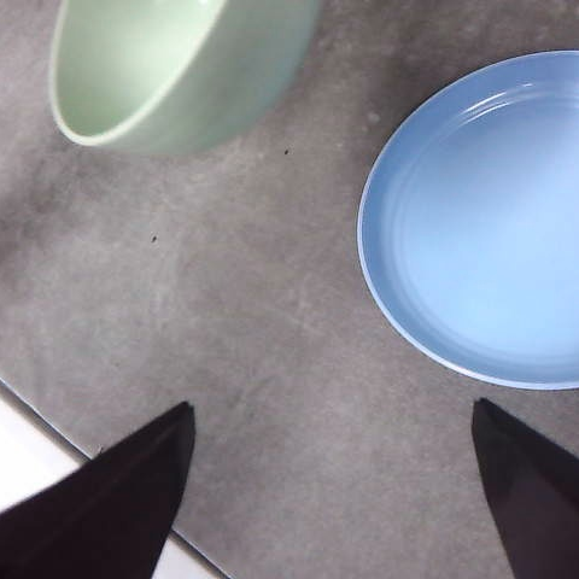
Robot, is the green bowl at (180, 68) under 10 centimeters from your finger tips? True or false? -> false
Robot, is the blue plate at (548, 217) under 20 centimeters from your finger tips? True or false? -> false
